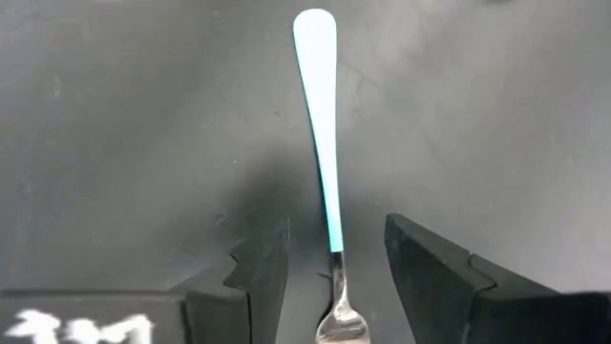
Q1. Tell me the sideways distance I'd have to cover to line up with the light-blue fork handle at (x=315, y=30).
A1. left by 0.007 metres

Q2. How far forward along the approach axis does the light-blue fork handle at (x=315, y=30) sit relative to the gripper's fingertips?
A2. 0.060 metres

